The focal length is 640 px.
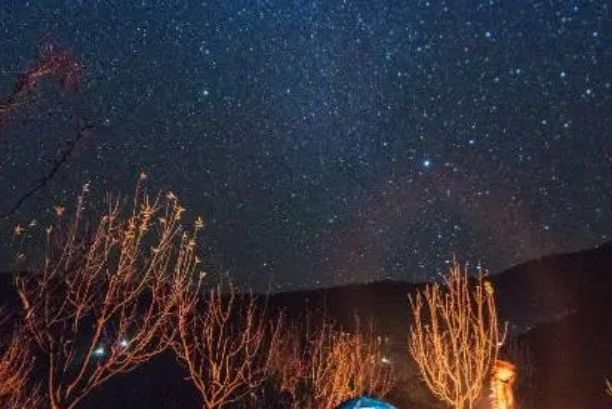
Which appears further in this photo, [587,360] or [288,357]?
[587,360]

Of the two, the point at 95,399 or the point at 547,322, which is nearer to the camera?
the point at 95,399

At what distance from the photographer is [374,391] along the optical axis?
122 feet

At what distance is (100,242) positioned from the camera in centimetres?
1462

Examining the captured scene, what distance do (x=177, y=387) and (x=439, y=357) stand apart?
36278 millimetres

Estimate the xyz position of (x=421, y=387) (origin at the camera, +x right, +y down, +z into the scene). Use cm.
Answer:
(844, 1300, 4642)

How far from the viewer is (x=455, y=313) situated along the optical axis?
21.5m

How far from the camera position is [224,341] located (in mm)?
23123

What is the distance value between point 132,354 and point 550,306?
2610 inches

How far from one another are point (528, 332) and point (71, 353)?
57757mm

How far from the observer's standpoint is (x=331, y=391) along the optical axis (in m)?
32.6

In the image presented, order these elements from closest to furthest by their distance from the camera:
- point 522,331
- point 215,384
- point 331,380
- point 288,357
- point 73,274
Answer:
point 73,274 → point 215,384 → point 331,380 → point 288,357 → point 522,331

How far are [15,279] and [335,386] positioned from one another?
20.8 m

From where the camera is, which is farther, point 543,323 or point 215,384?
point 543,323

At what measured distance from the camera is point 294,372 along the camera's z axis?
38.4 m

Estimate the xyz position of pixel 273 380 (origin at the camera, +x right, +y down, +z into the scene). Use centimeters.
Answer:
(-196, 1137, 4323)

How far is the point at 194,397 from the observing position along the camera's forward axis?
51.2 m

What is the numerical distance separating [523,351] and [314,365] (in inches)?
952

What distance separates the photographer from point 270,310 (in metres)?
77.2

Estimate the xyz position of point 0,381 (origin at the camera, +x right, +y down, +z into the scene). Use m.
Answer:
(-9.51, 5.49, 21.52)

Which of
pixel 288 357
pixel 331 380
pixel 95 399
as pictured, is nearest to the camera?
pixel 331 380

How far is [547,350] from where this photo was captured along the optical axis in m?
59.6

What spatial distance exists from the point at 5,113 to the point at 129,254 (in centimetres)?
1301
